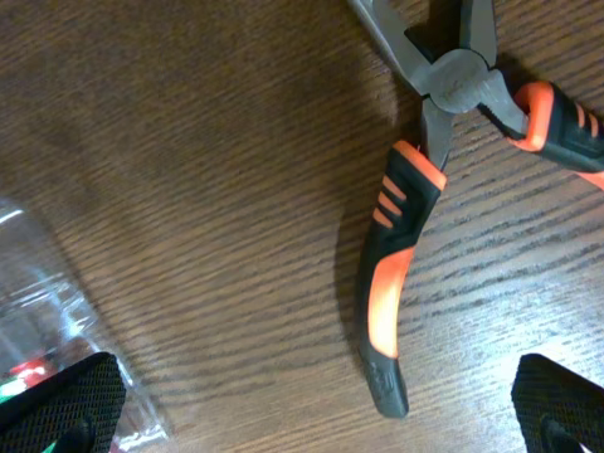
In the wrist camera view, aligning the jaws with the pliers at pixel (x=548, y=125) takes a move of six centimetres to the right and five centimetres up.
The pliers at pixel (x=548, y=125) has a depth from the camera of eleven centimetres.
